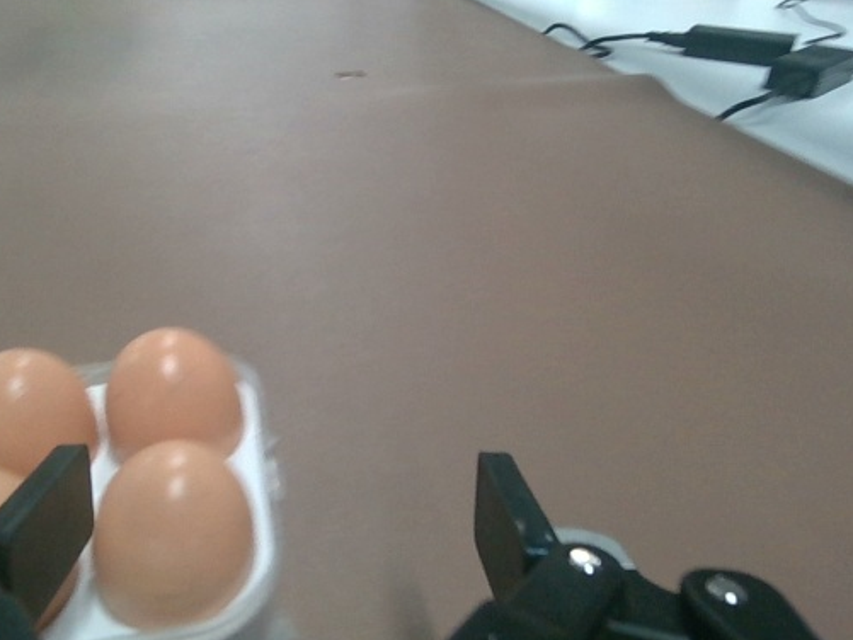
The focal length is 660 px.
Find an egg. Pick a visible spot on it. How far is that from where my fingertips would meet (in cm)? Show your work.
Where the fingertips would meet: pixel (289, 487), depth ~ 16.4 cm
Egg: pixel (176, 521), depth ~ 14.8 cm
Forward = object depth - fingertip depth = 14.8 - 16.4 = -1.6 cm
Right of the fingertips ~ -2.5 cm
Down from the fingertips ~ 0.2 cm
Distance = sqrt(forward**2 + right**2 + down**2) = sqrt((-1.6)**2 + (-2.5)**2 + 0.2**2) = 3.0 cm
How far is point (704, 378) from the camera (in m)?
0.275
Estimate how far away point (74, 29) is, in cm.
88.7
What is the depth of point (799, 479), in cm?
22.9
